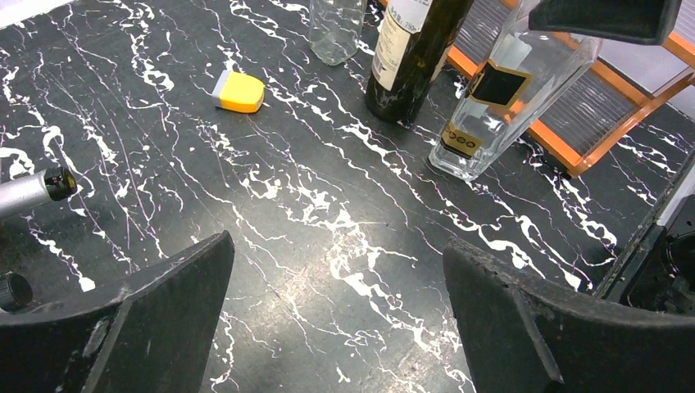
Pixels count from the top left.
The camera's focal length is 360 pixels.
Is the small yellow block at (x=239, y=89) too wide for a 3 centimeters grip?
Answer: Yes
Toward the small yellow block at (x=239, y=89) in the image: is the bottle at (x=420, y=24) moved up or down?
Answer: down
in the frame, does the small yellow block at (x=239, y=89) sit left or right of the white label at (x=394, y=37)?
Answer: left
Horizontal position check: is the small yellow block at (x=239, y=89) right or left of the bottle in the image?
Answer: left
